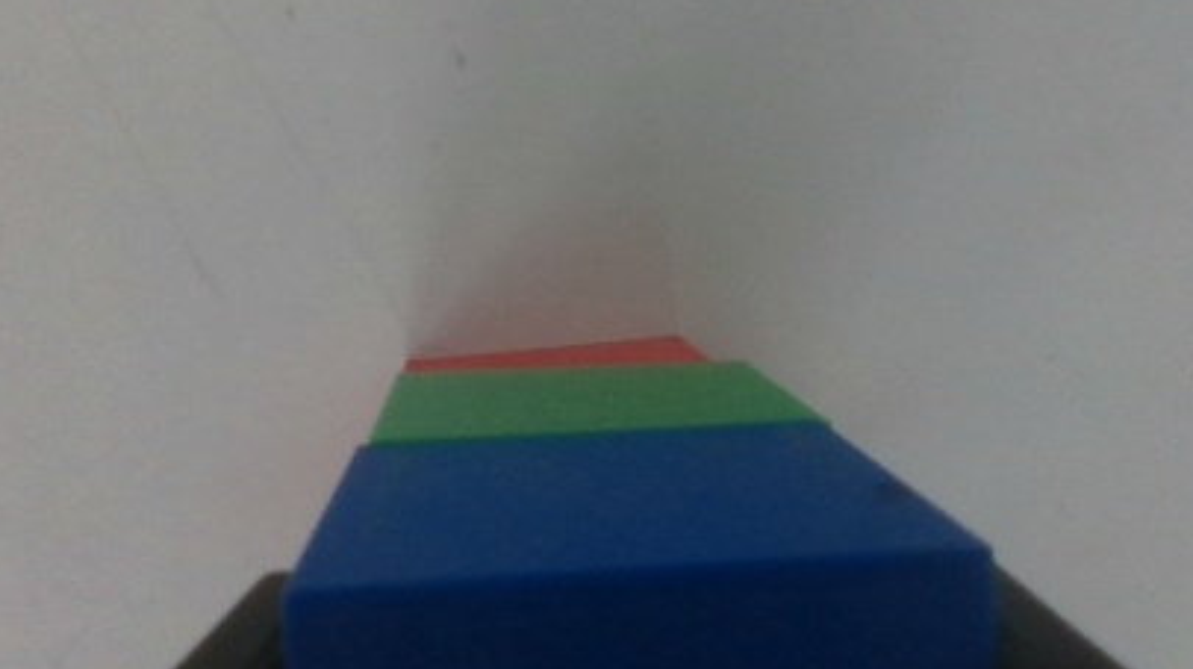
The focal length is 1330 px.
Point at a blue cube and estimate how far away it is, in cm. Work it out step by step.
Position in the image: (643, 629)
Opposite edges: (286, 651), (993, 640)
Apparent span = sqrt((993 - 286)**2 + (651 - 640)**2) = 707 px
Physical span ~ 5.4 cm
Depth = focal length * physical span / apparent span = 1330 * 5.4 / 707 = 10.2 cm
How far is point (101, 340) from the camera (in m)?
0.229
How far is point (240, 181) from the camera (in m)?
0.227
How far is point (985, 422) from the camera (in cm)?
24.4
